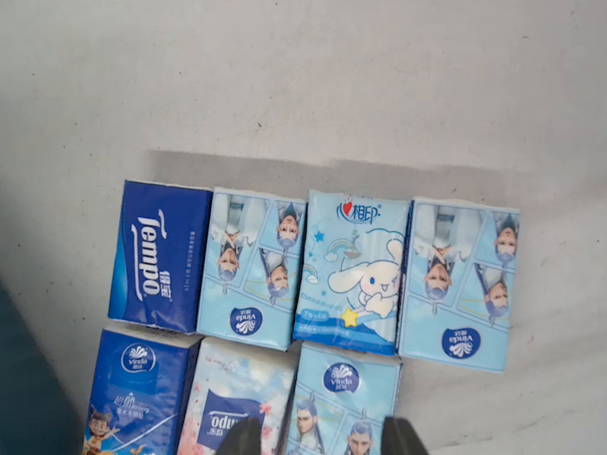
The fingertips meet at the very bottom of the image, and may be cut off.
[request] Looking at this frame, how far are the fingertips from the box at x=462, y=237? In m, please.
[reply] 0.127
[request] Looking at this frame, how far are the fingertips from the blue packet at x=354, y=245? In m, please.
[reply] 0.112
